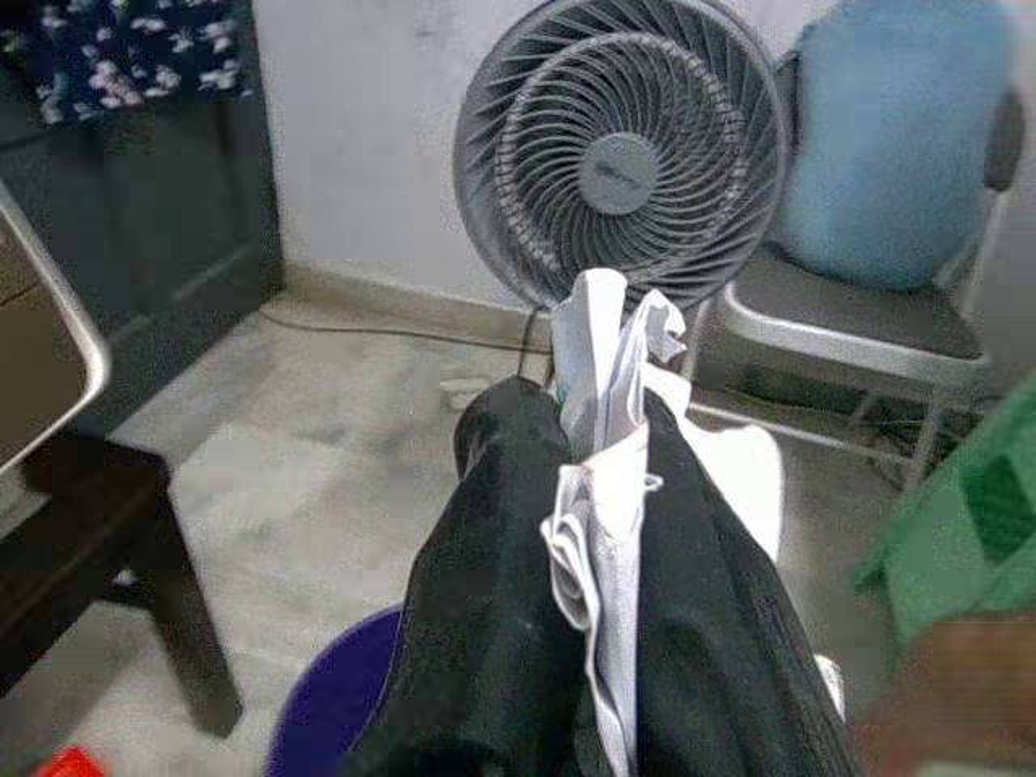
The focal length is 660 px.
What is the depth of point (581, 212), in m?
0.520
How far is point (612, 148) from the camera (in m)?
0.490
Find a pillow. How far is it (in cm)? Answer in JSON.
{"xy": [904, 76], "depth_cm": 95.1}
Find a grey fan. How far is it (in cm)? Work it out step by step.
Location: (624, 128)
Opposite edges: (455, 154), (787, 154)
Size in the image = 787 - 455 = 332 px
Actual size: about 24.8 cm
Depth = focal length * actual size / size in the image = 660 * 24.8 / 332 = 49.3 cm
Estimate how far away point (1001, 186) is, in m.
0.974
